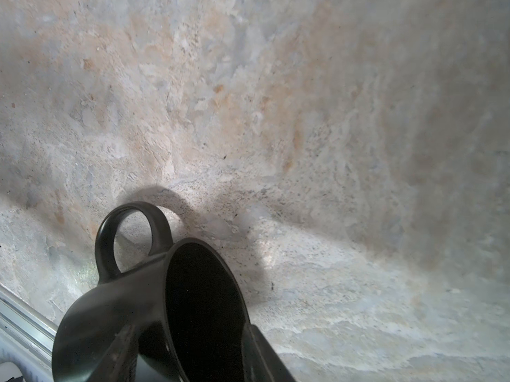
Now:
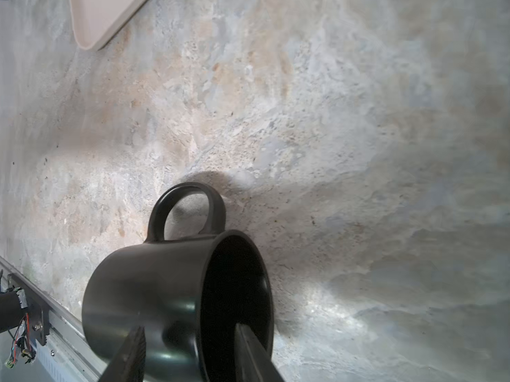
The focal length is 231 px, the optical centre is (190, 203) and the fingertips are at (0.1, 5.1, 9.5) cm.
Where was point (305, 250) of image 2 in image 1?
[258, 304]
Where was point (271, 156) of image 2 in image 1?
[253, 220]
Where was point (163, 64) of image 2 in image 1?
[143, 34]
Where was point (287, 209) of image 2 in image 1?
[253, 270]
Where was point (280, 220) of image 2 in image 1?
[244, 275]
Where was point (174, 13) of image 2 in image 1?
out of view
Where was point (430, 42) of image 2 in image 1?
[421, 196]
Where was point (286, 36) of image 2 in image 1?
[310, 105]
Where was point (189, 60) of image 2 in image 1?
[184, 54]
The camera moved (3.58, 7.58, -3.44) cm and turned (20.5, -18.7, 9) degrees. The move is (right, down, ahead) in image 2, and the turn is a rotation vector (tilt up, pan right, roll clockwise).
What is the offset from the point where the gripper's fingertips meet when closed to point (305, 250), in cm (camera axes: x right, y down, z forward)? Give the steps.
Same point in image 1: (258, 304)
Lens distortion: small
Corrected for the turn = (258, 304) rotated by (-20.5, 18.7, -9) degrees = (427, 441)
Shift in y = 441 - 250 = 191 px
Pixels from centre = 441 - 203 = 238 px
Depth = (focal length · move down - pixels from centre · move ahead) / shift = (231 · 7.58 - 238 · (-3.44)) / 191 = (1750.98 - (-818.72)) / 191 = 2569.7 / 191 = 13.5 cm
Right of the camera = (x - centre x) · depth / focal length = (305 - 190) · 13.5 / 231 = 6.7 cm
Down from the camera = (y - centre y) · depth / focal length = (250 - 203) · 13.5 / 231 = 2.7 cm
From the fingertips = (right, down, depth) - fingertips = (6.7, 2.7, 13.5) - (0.1, 5.1, 9.5) = (6.6, -2.4, 4.0) cm
Would closing now pinch that exact spot? no
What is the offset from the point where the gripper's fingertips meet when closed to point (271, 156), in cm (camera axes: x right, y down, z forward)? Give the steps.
Same point in image 1: (253, 220)
Lens distortion: small
Corrected for the turn = (253, 220) rotated by (-20.5, 18.7, -9) degrees = (368, 300)
Shift in y = 300 - 156 = 144 px
Pixels from centre = 300 - 203 = 97 px
Depth = (focal length · move down - pixels from centre · move ahead) / shift = (231 · 7.58 - 97 · (-3.44)) / 144 = (1750.98 - (-333.68)) / 144 = 2084.66 / 144 = 14.5 cm
Right of the camera = (x - centre x) · depth / focal length = (271 - 190) · 14.5 / 231 = 5.1 cm
Down from the camera = (y - centre y) · depth / focal length = (156 - 203) · 14.5 / 231 = -3.0 cm
From the fingertips = (right, down, depth) - fingertips = (5.1, -3.0, 14.5) - (0.1, 5.1, 9.5) = (5.0, -8.1, 5.0) cm
Would closing now pinch that exact spot? no
